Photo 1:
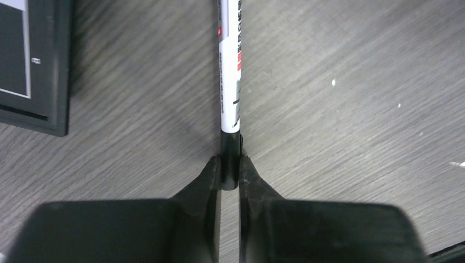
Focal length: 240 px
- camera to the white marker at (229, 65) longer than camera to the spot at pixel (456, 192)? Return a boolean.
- false
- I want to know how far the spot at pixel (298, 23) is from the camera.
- 4.4 in
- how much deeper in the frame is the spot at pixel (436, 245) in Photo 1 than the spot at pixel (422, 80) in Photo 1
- 3.4 in
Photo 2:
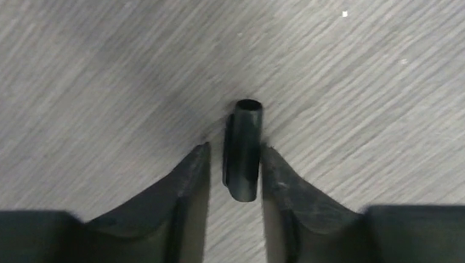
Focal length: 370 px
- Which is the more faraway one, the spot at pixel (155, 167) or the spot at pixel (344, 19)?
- the spot at pixel (155, 167)
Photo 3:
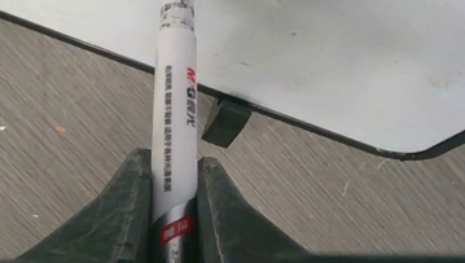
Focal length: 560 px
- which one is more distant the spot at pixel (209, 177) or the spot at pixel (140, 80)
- the spot at pixel (140, 80)
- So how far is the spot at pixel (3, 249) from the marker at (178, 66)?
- 8.4 in
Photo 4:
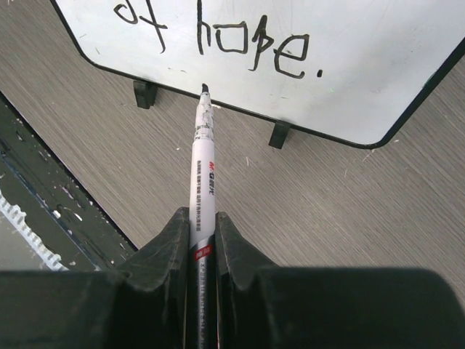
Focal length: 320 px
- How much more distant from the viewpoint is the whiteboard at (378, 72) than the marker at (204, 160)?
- 3.1 in
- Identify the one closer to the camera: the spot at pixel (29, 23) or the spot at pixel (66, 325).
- the spot at pixel (66, 325)
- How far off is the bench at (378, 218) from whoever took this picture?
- 12.2 in
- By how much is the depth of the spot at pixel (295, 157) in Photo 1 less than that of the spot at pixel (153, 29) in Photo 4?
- 3.5 in
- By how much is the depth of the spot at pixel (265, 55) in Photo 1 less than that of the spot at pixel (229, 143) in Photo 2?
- 1.0 in
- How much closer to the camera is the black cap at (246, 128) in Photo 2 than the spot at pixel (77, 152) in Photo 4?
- 9.2 in
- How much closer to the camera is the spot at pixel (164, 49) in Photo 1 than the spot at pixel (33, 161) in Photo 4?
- 10.8 in
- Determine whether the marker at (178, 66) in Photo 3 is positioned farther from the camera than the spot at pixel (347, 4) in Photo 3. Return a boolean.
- false
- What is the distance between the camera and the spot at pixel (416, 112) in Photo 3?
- 8.1 in
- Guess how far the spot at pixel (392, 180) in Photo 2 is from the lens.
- 6.4 in
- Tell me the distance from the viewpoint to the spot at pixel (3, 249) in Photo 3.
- 11.6 in
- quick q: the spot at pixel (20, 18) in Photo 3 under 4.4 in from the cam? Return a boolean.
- false
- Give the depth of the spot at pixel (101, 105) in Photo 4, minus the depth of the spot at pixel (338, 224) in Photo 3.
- 2.4 in
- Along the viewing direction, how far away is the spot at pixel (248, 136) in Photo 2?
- 5.5 in
